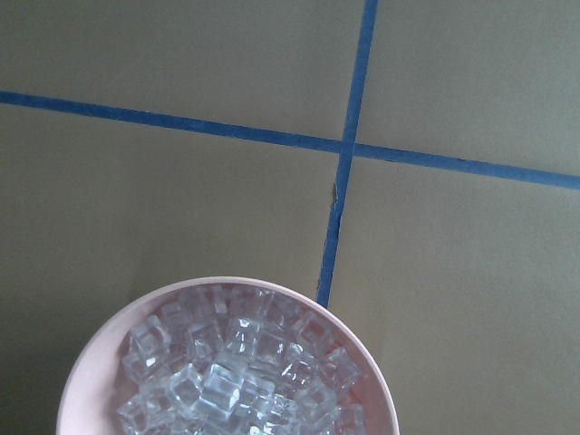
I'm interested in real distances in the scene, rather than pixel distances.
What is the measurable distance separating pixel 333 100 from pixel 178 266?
0.599 ft

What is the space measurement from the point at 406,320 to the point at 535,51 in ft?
0.762

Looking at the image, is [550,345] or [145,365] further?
[550,345]

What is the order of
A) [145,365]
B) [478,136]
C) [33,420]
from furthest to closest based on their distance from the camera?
[33,420], [478,136], [145,365]

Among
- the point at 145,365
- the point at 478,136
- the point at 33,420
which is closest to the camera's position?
the point at 145,365

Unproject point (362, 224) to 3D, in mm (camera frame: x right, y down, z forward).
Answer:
(56, 6, 333)

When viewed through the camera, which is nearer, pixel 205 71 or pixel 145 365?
pixel 145 365

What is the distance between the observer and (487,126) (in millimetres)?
326

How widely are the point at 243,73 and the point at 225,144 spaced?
0.058 m

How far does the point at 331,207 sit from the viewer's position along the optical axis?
1.095ft

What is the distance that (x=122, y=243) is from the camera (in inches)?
13.47

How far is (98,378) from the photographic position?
0.273m

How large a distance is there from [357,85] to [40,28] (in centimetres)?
26.3

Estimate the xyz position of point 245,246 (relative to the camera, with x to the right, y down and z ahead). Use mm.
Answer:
(-37, 24, 337)

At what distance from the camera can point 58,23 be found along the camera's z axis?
34.1 cm

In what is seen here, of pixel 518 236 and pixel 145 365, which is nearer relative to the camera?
pixel 145 365

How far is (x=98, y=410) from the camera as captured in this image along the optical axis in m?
0.279

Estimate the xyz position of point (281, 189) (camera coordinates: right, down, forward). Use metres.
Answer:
(-0.008, -0.021, 0.335)

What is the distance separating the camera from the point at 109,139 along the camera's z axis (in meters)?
0.341

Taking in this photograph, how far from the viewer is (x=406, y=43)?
328 millimetres

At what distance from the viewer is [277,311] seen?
0.899 ft

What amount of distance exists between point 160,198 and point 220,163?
0.057 meters

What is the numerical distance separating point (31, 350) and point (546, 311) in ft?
1.372
